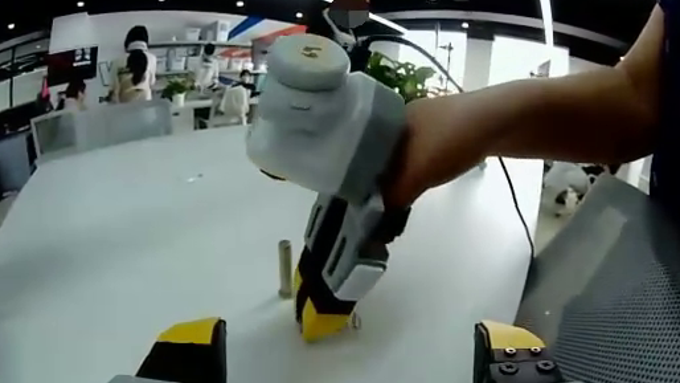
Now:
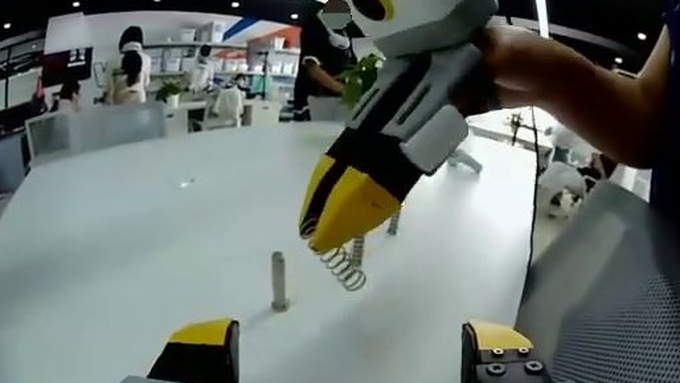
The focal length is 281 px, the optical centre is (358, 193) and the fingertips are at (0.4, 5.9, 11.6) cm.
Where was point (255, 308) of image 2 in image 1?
[261, 296]
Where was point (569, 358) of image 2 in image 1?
[570, 349]
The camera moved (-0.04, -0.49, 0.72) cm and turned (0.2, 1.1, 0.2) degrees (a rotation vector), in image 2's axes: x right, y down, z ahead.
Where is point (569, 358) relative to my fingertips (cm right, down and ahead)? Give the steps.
Match in image 1: (570, 349)
Lens distortion: too large to triangulate
Estimated depth ≈ 15.1 cm
Right of the camera ≈ 17.4 cm
Down from the camera ≈ 13.6 cm
From the fingertips = (right, down, depth) - fingertips = (17.4, 13.6, 15.1) - (0.4, 5.9, 11.6) = (17.0, 7.7, 3.5) cm
If I closed now, would that point be between the fingertips? no
